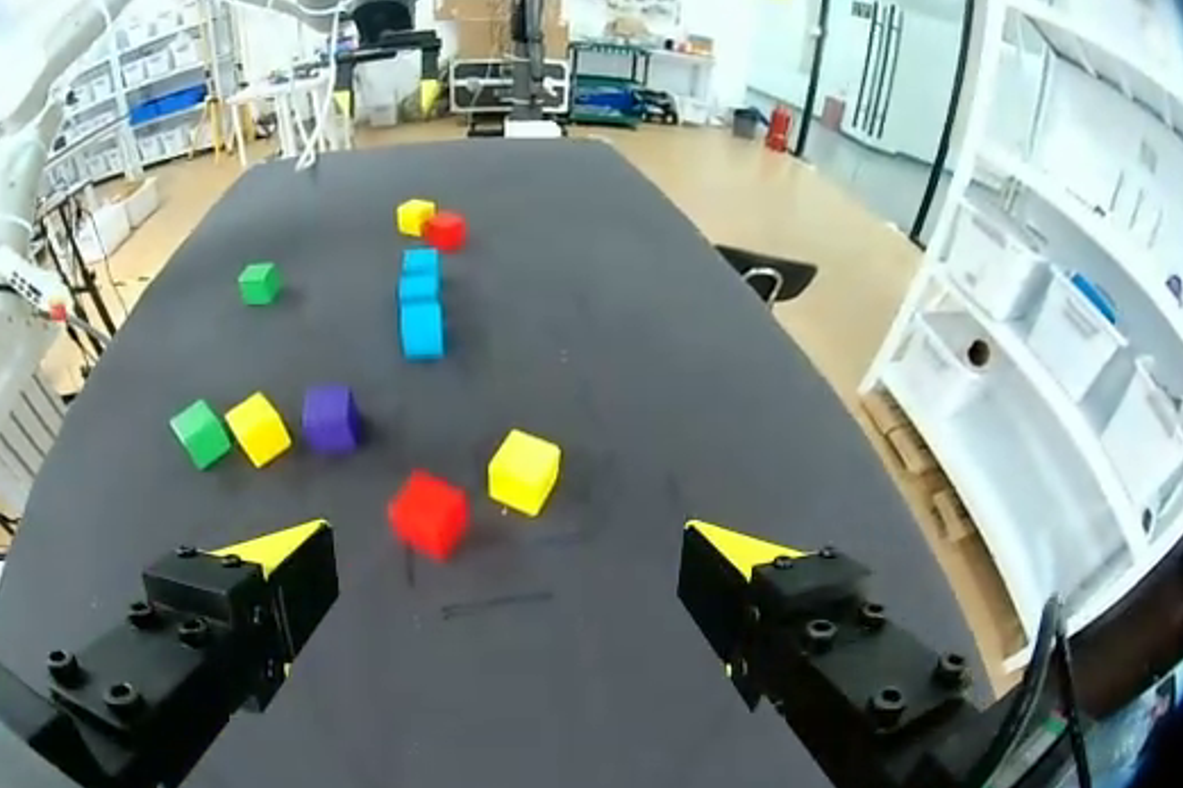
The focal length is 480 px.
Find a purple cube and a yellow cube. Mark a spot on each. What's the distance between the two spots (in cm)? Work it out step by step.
Purple cube: pixel (332, 416), depth: about 27.6 cm
Yellow cube: pixel (523, 473), depth: about 25.2 cm
Gap in the image plane: about 11.9 cm
Depth gap = 27.6 - 25.2 = 2.4 cm
Straight-line distance = sqrt(gap in the image plane^2 + depth gap^2) = sqrt(11.9^2 + 2.4^2) = 12.1 cm
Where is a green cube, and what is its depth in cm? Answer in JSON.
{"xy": [200, 432], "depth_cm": 26.1}
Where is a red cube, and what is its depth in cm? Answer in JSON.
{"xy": [428, 512], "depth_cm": 23.2}
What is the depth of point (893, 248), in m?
2.442
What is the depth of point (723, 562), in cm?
8.3
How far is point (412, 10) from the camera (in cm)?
45.3
